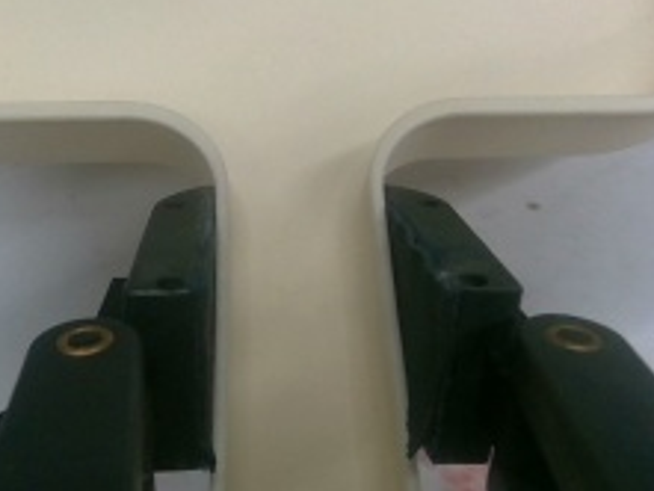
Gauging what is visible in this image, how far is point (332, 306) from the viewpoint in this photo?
104 millimetres

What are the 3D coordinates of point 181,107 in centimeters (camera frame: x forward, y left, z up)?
(11.8, 2.7, 2.5)

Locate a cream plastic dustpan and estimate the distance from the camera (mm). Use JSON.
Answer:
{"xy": [288, 226], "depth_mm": 109}

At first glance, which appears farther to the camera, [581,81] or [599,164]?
[599,164]

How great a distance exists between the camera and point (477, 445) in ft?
0.261

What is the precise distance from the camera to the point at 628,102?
10.1cm

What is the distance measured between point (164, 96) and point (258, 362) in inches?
2.09

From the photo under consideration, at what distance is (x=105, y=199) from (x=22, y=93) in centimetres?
4.4

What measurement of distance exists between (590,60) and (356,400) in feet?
0.254

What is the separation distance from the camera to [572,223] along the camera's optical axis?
0.162m

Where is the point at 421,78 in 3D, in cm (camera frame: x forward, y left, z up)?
(12.3, -1.7, 3.1)

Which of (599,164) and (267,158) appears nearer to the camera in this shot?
(267,158)

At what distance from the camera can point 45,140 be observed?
9.8 cm

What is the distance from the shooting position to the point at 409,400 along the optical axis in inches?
3.45

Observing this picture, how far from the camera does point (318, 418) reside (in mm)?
97

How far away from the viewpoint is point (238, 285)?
4.12 inches

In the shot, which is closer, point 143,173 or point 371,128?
point 371,128
